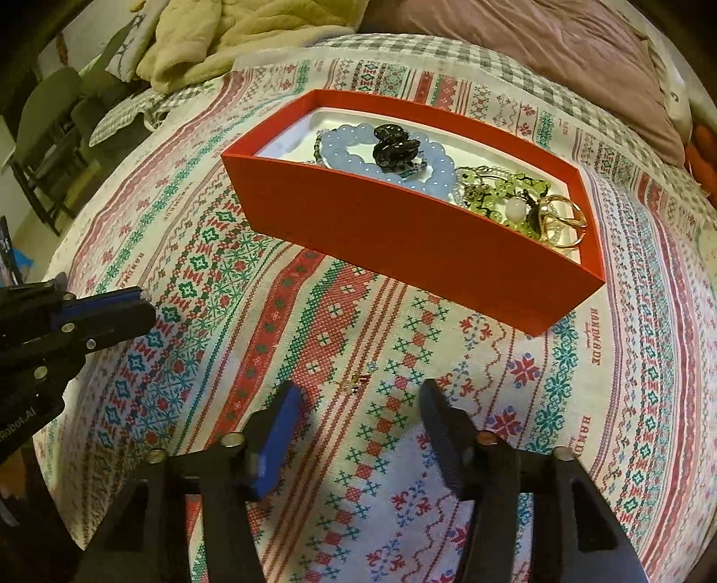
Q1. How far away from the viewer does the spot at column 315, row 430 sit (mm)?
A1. 111mm

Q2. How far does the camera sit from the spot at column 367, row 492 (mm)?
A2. 99mm

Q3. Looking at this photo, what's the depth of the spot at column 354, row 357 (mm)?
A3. 123mm

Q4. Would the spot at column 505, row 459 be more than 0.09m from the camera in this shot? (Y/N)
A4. N

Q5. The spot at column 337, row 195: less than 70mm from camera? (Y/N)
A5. N

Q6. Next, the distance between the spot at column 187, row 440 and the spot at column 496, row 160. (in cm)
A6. 22cm

